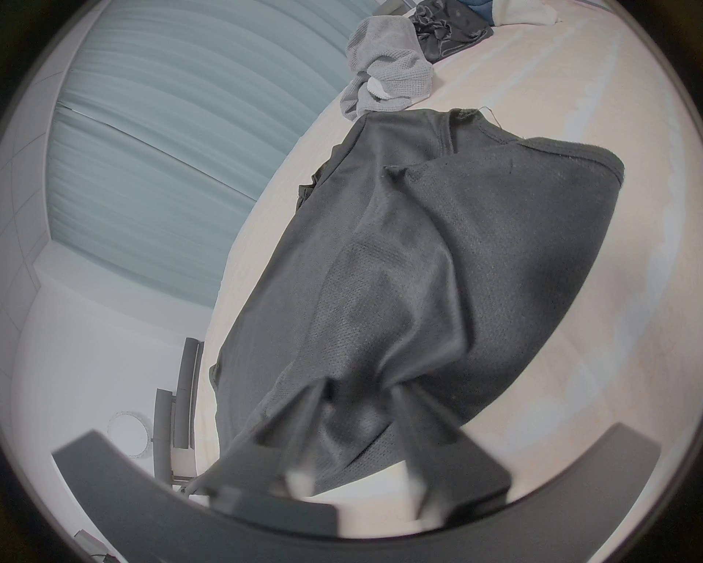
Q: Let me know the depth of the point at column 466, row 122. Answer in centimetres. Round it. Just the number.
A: 10
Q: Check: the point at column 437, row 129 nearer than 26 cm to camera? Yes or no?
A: yes
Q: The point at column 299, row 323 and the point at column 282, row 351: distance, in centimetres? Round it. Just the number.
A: 4
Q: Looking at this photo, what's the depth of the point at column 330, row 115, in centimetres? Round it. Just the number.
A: 53
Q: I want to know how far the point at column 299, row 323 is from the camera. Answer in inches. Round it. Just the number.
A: 7
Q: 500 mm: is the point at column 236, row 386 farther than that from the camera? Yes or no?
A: no
